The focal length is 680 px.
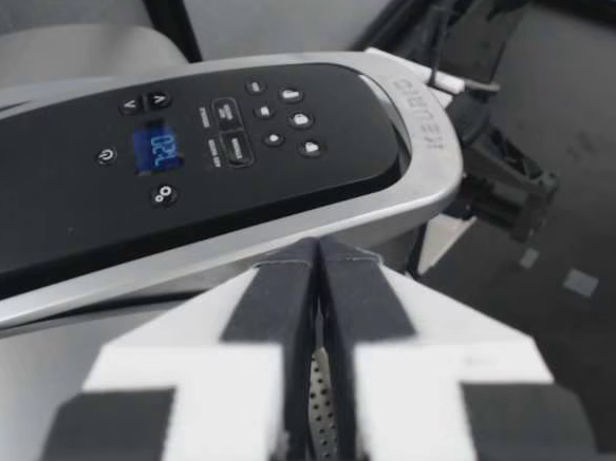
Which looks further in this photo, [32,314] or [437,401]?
[32,314]

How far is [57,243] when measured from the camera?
0.24m

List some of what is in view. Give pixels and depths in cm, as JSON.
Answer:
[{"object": "small blue display", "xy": [159, 147], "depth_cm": 26.5}]

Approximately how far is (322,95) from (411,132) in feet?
0.13

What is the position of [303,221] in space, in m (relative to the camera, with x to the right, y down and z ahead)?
(-0.002, -0.004, 0.250)

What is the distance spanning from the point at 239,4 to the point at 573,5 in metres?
0.32

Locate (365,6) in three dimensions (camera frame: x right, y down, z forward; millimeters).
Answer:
(56, -219, 653)

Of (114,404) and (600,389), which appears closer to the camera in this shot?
(114,404)

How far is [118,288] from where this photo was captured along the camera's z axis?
238 millimetres

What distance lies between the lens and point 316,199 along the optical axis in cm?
25.5

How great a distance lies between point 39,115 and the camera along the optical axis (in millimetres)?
282

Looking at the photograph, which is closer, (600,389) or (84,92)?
(84,92)

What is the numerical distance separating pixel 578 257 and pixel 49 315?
0.44 meters

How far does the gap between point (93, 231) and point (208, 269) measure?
44 millimetres

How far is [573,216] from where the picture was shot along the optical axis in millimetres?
567

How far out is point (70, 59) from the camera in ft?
1.05

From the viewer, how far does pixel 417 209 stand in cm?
25.9

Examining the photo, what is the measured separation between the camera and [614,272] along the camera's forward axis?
0.53 meters
